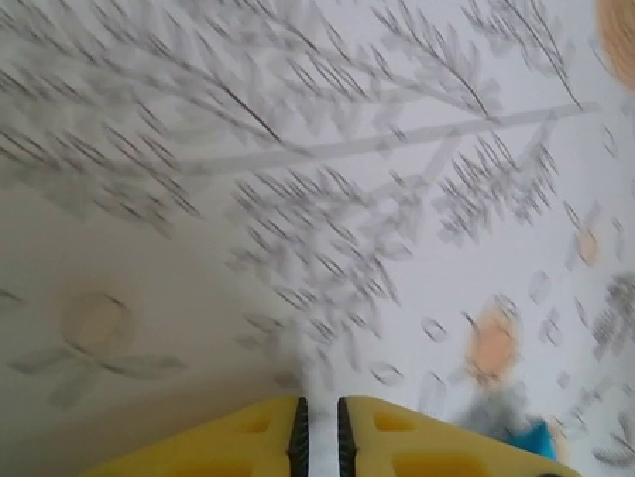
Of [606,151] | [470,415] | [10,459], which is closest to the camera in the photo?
[10,459]

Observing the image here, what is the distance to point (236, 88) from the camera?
92 millimetres

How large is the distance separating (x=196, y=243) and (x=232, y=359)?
2.0 centimetres

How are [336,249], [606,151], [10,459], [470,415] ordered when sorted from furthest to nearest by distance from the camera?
[606,151] → [470,415] → [336,249] → [10,459]

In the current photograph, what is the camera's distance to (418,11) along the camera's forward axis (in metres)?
0.12

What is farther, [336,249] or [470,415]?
[470,415]

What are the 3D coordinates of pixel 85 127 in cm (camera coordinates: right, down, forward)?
(-3.3, -1.6, 7.8)

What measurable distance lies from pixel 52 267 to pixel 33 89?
0.03 meters

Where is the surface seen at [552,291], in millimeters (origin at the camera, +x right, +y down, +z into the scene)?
(62, 14, 146)

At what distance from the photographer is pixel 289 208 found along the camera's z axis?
98 mm

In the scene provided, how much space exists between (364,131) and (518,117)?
0.169 ft

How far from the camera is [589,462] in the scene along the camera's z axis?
156 millimetres

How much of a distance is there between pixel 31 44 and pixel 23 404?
0.160 feet

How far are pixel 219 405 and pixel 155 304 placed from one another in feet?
0.07

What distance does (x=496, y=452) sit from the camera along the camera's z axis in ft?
0.23

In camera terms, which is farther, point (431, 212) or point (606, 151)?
point (606, 151)

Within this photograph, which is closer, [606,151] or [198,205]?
[198,205]

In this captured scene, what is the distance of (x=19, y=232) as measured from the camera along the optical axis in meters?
0.07

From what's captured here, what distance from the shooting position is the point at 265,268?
9.5 centimetres

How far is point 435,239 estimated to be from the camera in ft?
0.39

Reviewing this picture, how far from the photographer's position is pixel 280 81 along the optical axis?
9.7 cm

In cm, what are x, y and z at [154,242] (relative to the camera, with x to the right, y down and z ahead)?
(-2.5, 0.0, 8.4)
